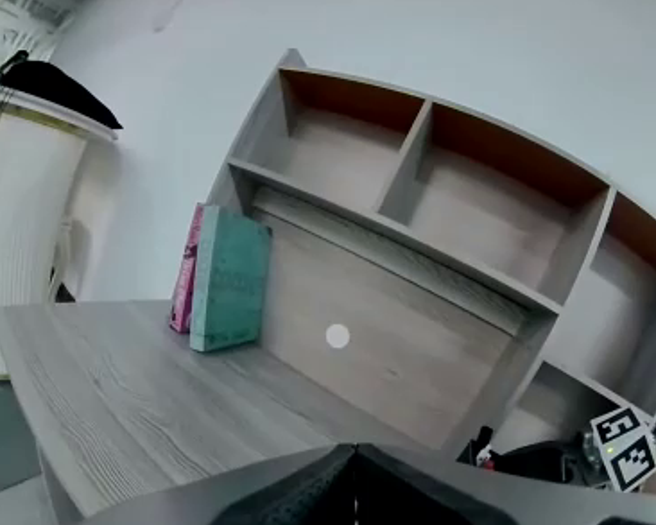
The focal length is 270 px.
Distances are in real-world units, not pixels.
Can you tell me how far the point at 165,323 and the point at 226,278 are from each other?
6.33 inches

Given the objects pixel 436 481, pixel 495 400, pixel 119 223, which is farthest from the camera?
pixel 119 223

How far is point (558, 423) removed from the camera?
0.347 metres

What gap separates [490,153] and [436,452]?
0.571 metres

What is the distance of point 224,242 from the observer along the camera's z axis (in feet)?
1.551

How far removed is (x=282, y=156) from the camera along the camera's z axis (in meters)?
0.616

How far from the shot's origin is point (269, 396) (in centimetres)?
41.6

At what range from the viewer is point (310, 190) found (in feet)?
1.435

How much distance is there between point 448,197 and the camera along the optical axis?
484 mm

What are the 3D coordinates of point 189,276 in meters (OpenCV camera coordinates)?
(-0.252, 0.020, 0.471)

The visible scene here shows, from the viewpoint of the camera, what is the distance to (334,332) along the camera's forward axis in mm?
532

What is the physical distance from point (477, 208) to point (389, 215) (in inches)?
6.90

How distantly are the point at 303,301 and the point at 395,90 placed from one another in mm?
424

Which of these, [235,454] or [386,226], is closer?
[235,454]

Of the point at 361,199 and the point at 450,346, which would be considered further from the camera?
the point at 361,199

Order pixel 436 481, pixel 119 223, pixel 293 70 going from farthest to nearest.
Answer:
pixel 119 223 → pixel 293 70 → pixel 436 481

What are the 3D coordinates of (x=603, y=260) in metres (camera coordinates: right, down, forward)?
(0.505, -0.029, 0.365)

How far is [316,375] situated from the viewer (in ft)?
1.753

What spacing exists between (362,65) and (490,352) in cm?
67.9

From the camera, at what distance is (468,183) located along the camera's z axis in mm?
474

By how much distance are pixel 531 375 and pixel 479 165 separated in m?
0.385

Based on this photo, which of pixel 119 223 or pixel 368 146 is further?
pixel 119 223

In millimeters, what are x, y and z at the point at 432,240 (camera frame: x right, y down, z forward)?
(145, -33, 364)
